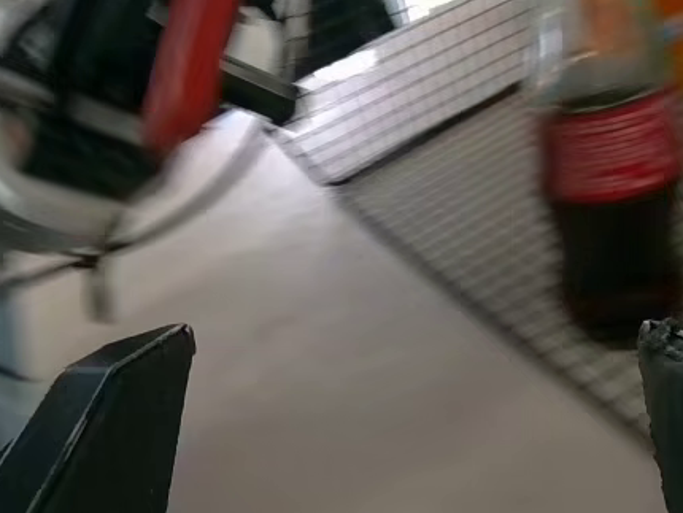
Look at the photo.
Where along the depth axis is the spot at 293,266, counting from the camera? The camera is 404 millimeters from the spot at 293,266.
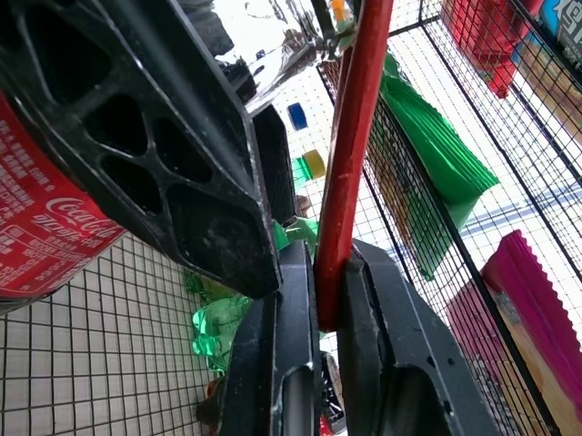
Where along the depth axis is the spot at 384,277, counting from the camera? The camera is 76 millimeters from the spot at 384,277.
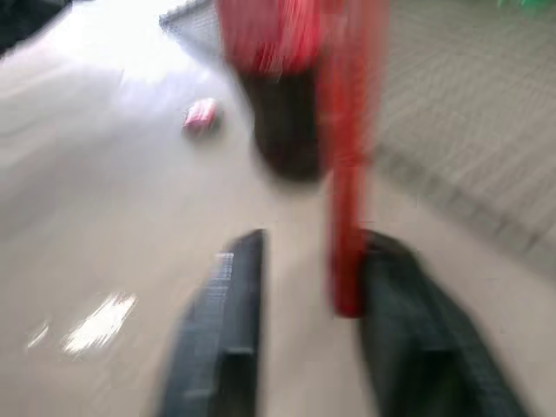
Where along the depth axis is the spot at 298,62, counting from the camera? The camera is 142 millimeters from the spot at 298,62.
